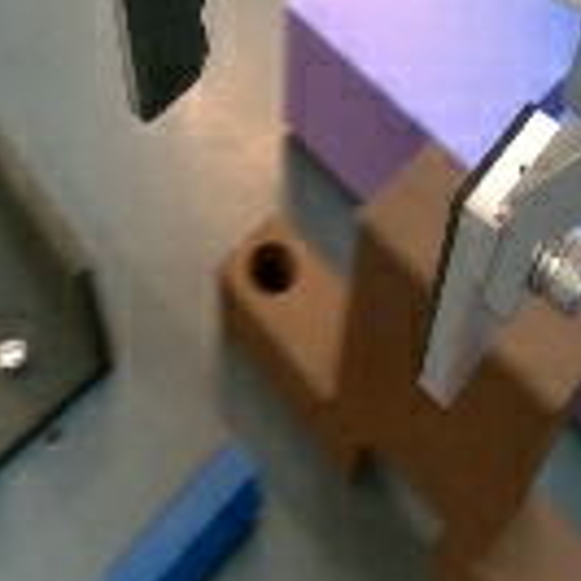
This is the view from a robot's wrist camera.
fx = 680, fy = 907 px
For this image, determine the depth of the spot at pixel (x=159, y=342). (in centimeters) 27.3 centimeters
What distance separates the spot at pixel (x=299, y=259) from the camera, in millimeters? 257 millimeters
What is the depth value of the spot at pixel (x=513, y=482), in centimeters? 17.3 centimeters
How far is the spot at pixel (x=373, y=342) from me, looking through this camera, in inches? 7.7 inches
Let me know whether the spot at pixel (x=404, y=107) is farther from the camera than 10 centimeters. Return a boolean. True
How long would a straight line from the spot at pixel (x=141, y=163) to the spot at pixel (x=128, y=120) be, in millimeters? 24 millimeters
